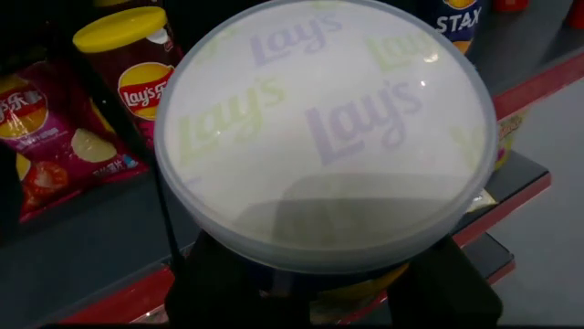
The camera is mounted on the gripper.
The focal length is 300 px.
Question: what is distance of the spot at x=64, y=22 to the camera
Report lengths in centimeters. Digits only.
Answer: 42.6

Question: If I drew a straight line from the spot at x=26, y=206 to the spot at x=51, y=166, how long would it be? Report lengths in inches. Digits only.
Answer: 3.0

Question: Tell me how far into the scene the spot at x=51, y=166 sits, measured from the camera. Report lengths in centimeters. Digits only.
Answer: 38.5

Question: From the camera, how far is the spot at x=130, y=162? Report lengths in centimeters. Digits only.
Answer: 43.2

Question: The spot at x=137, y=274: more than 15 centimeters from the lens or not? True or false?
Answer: True

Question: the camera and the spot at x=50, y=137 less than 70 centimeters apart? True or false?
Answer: True

